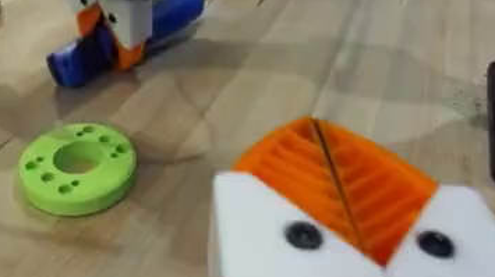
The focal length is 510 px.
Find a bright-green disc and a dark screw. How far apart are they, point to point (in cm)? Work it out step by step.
Bright-green disc: pixel (77, 163), depth ≈ 41.0 cm
Dark screw: pixel (303, 234), depth ≈ 11.8 cm
Gap across the image ≈ 12.0 cm
Depth gap = 41.0 − 11.8 = 29.2 cm
Distance = √(gap across the image² + depth gap²) = √(12.0² + 29.2²) = 31.6 cm
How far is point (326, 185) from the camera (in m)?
0.138
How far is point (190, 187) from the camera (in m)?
0.396
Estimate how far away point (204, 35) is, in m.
0.600
